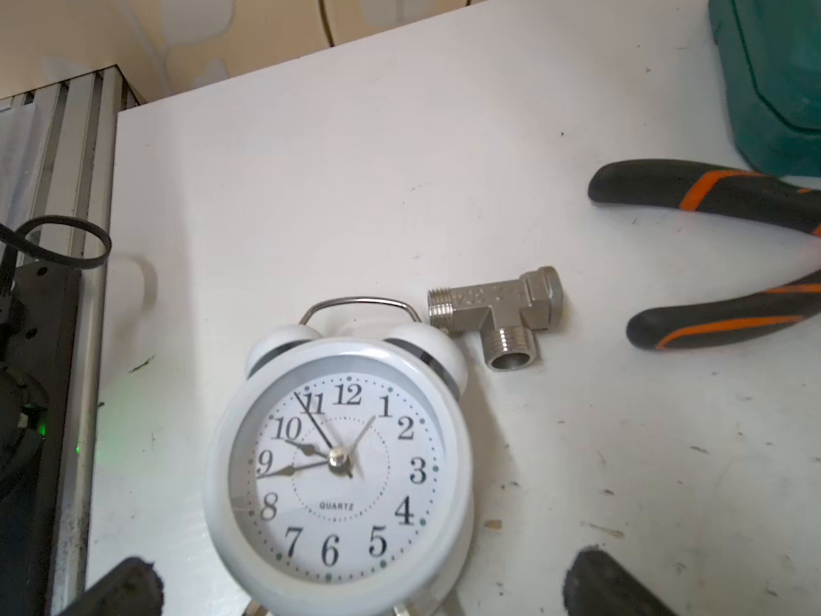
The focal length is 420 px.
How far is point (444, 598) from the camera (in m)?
0.139
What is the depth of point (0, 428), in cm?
16.4
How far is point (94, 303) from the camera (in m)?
0.224
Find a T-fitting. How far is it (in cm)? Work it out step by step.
Position in the image: (491, 315)
Endpoints: (491, 283), (508, 370)
Size in pixels = sqrt((508 - 491)**2 + (370 - 283)**2) = 89 px
True size ~ 3.5 cm
Distance from the camera = focal length * true size / size in pixels = 420 * 3.5 / 89 = 16.5 cm
